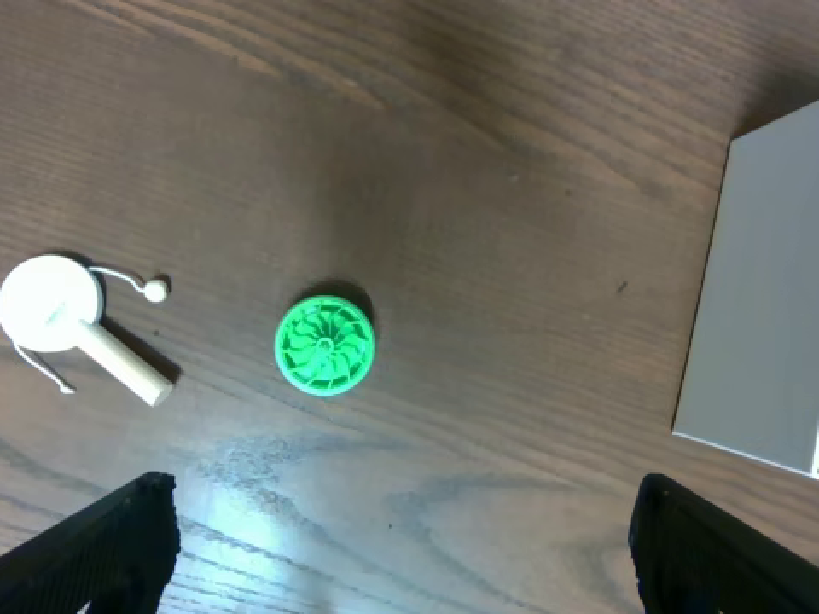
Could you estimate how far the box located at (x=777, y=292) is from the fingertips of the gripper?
approx. 269 millimeters

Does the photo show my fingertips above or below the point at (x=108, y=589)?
above

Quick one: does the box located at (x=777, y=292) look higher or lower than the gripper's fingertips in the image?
higher

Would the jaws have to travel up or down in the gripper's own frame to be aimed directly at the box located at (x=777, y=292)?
down

